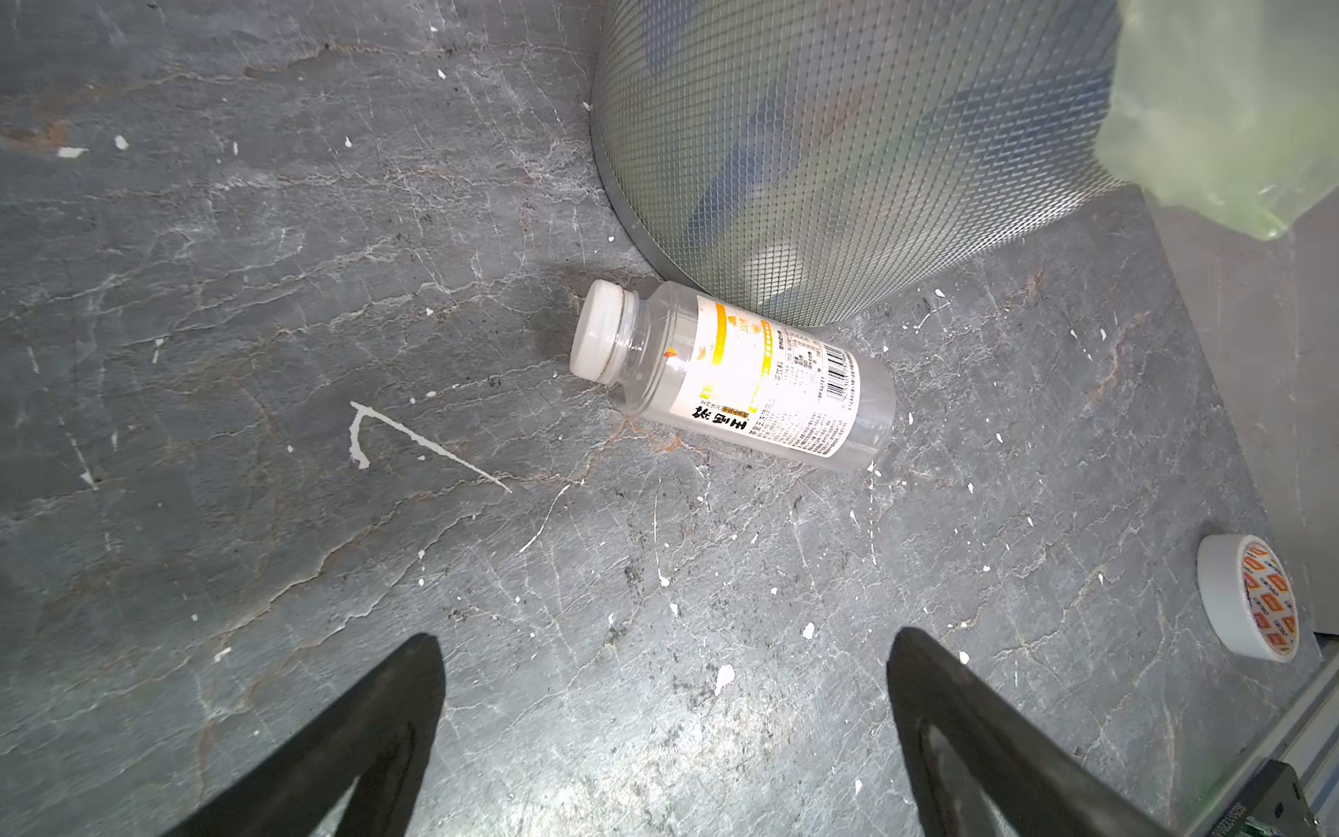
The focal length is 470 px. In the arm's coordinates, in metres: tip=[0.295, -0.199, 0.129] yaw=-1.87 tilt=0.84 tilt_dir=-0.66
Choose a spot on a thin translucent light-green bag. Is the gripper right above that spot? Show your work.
Thin translucent light-green bag: pixel (1220, 129)
Going straight down, the gripper lands at: (561, 609)
Offset right in the image: about 0.103 m
Offset up in the image: about 0.101 m
Image right, in the arm's axes = (cos(yaw), sin(yaw)) = (cos(-1.87), sin(-1.87)) = (-0.295, -0.956)
Image up, in the arm's axes = (-sin(yaw), cos(yaw)) = (0.956, -0.295)
Move = offset right * image right + offset up * image up = 0.103 * (-0.295, -0.956) + 0.101 * (0.956, -0.295) = (0.066, -0.128) m
Goal = tip + move = (0.295, -0.199) + (0.066, -0.128) = (0.361, -0.327) m
Length of the move = sqrt(0.066^2 + (-0.128)^2) = 0.144 m
Lined up (within 0.02 m)? 0.144 >= 0.02, so no
